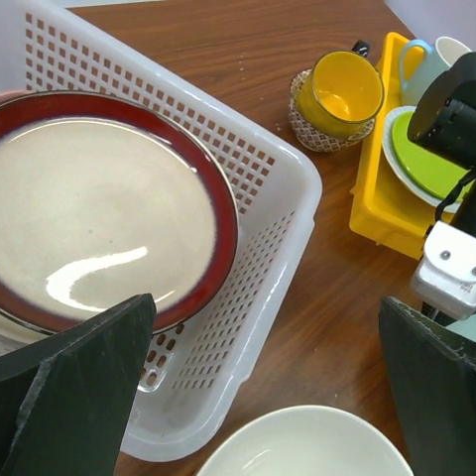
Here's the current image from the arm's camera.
Question: In the direction the gripper is pointing, would moving 39 cm leave the fingertips short of the dark red-rimmed bowl @ column 7, row 116?
Answer: no

Question: in the image, relative to the yellow mug, is the dark red-rimmed bowl @ column 7, row 116 left or right?
Answer: left

Question: With the yellow mug as the destination, does the dark red-rimmed bowl @ column 7, row 116 travel closer to the camera or farther from the camera?
Answer: farther

